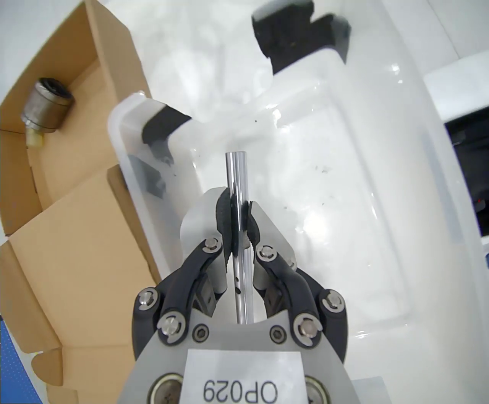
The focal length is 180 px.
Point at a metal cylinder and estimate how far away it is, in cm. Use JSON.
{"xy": [48, 104], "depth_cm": 25.4}
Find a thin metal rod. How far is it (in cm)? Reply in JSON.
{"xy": [237, 168], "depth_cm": 12.9}
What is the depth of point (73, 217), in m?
0.216
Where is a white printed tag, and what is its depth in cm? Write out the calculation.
Location: (214, 376)
Edge pixels: (183, 376), (304, 376)
Size in pixels = 304 - 183 = 121 px
True size ≈ 3.3 cm
Distance from the camera = focal length * true size / size in pixels = 180 * 3.3 / 121 = 4.9 cm
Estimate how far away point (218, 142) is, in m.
0.217
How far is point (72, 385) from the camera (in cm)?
25.1
